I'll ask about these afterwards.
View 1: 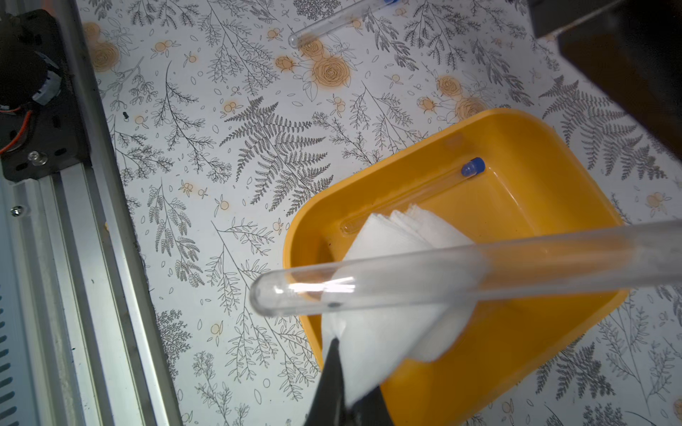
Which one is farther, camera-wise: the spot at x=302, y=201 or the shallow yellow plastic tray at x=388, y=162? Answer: spot at x=302, y=201
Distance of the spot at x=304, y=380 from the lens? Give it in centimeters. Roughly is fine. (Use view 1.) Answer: 20
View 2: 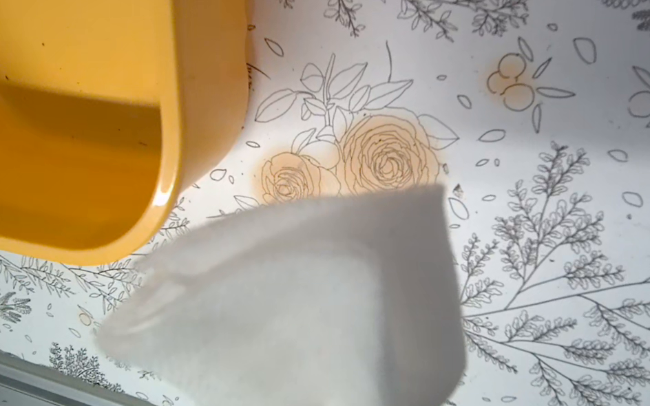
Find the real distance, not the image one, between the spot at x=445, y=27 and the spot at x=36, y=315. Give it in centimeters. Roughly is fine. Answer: 27
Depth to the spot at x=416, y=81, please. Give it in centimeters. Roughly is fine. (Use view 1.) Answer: 29
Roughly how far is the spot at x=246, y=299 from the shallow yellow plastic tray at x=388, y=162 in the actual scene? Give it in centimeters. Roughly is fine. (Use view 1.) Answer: 17
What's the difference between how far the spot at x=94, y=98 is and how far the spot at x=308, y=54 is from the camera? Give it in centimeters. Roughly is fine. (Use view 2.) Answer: 3
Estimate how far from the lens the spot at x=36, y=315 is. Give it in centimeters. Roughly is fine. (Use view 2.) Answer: 27
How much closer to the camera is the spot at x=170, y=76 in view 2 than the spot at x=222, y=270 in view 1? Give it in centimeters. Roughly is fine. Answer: 11
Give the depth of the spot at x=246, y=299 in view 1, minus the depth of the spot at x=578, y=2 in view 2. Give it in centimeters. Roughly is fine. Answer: 8
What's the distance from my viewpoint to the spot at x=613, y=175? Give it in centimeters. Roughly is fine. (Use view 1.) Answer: 27
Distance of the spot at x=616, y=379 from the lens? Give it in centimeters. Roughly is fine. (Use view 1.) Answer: 22
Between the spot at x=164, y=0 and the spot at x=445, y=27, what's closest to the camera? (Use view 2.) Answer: spot at x=164, y=0
